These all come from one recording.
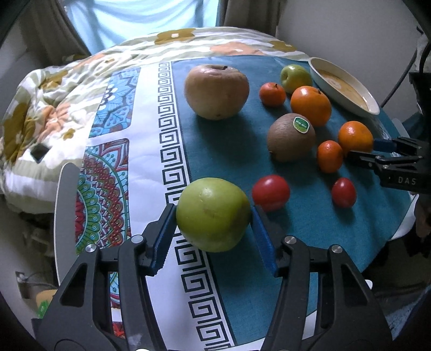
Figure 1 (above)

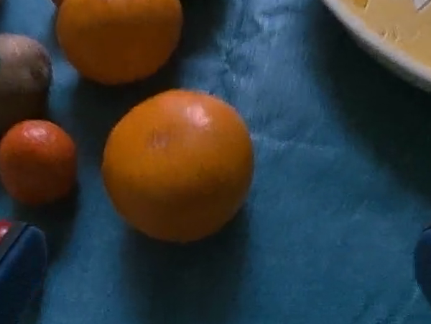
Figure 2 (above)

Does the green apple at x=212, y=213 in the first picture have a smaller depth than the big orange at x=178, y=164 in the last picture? yes
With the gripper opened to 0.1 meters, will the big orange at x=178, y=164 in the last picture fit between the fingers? yes
